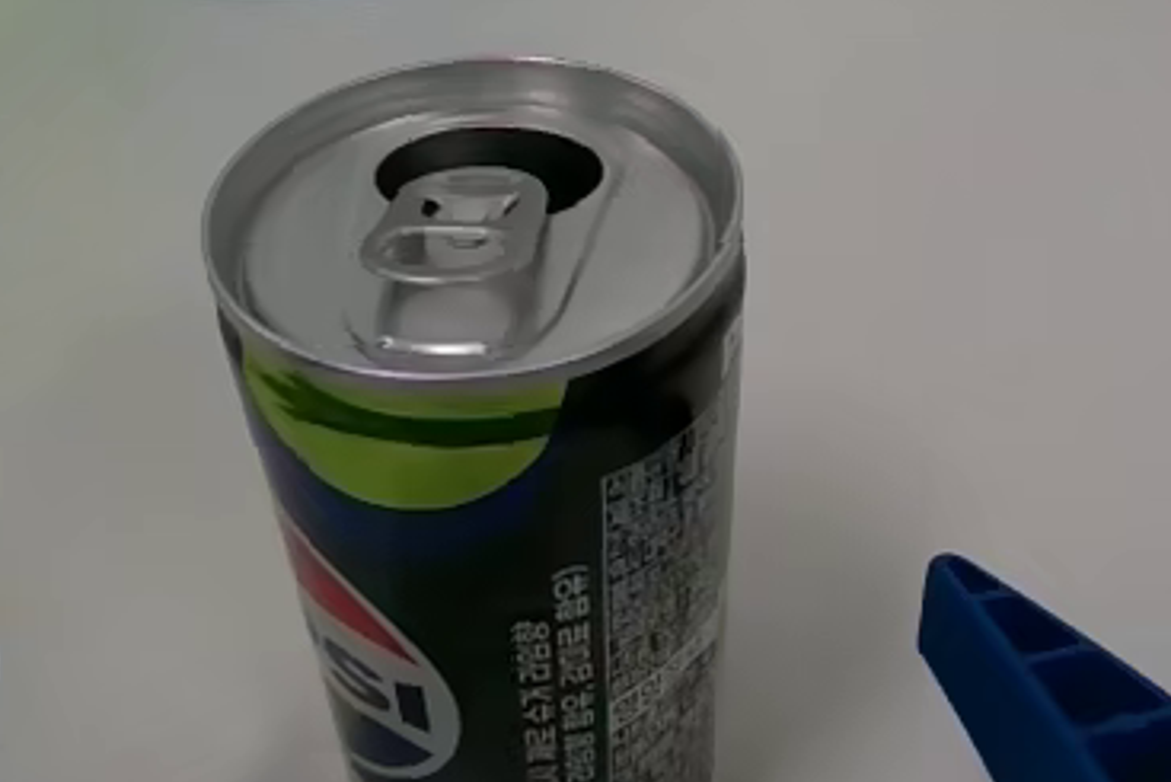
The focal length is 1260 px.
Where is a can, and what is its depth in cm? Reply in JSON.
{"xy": [492, 387], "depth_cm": 10.3}
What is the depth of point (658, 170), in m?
0.125
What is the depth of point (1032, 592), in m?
0.197
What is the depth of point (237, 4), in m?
0.391
